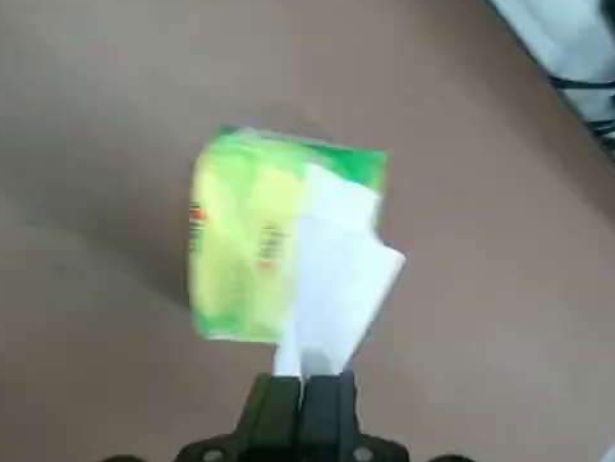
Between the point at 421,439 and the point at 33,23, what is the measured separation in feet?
1.358

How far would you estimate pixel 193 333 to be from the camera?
0.351 m

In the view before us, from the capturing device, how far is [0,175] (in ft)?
1.003

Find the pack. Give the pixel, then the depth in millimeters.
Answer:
(243, 233), 294 millimeters

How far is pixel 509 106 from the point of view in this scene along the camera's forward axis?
38.8 centimetres

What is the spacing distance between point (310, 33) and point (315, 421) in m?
0.285

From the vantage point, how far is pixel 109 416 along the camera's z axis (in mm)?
345

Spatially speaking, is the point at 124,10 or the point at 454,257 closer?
the point at 124,10

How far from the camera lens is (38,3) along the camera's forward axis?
29.7 cm

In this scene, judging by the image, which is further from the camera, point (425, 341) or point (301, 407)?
point (425, 341)

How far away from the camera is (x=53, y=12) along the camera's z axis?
0.299 m

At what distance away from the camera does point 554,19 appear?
392 mm

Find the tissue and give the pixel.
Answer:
[335, 279]

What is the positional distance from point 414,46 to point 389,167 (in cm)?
8.9

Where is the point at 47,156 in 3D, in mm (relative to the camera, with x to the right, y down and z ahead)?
(-158, -45, 310)

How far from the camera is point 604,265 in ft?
1.447

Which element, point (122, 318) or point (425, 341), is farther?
point (425, 341)

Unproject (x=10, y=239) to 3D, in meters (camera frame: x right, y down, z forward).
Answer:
(-0.182, 0.006, 0.312)

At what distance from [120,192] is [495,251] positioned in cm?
29.2
